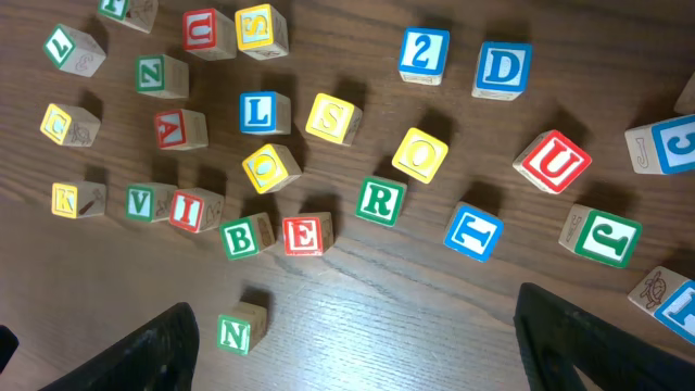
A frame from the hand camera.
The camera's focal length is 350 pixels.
Q: which way in the cam pic up or down so the jaws face the yellow cube at <337, 115>
A: Up
Q: How far ahead of the fingertips, in the direction they point, is the yellow cube at <337, 115>?
A: Around 0.182m
Q: how much left or right till im lined up with the yellow cube at <337, 115>
A: 0.006m to the left
Q: Tool tip moves 0.3m along its heading. Still short of the yellow-faced cube at <420, 153> afterwards? (yes/no)
A: No
Q: Compute the distance from the fingertips to the red-faced cube at <554, 161>.
A: Around 0.190m
